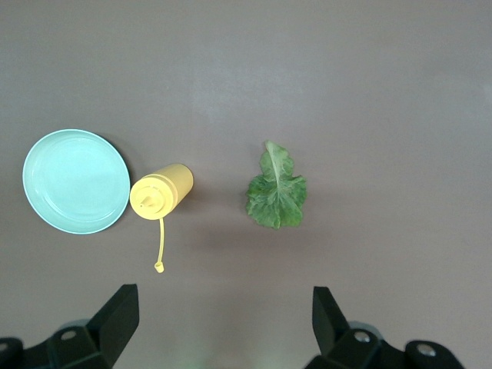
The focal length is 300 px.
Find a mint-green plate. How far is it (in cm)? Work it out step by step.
Pixel: (75, 178)
Endpoints: (23, 181), (129, 181)
Size in pixels = 129 − 23 = 106 px
True size ≈ 19.5 cm
Depth = focal length × true size ÷ size in pixels = 300 × 19.5 ÷ 106 = 55.2 cm
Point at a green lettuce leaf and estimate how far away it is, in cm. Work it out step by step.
Pixel: (275, 194)
Endpoints: (267, 226), (290, 157)
Size in pixels = √((290 − 267)² + (226 − 157)²) = 73 px
True size ≈ 14.1 cm
Depth = focal length × true size ÷ size in pixels = 300 × 14.1 ÷ 73 = 57.9 cm
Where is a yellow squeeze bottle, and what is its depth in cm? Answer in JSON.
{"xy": [161, 190], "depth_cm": 41.1}
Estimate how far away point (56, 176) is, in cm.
56.3
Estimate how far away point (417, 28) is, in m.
0.531
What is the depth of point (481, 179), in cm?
58.1
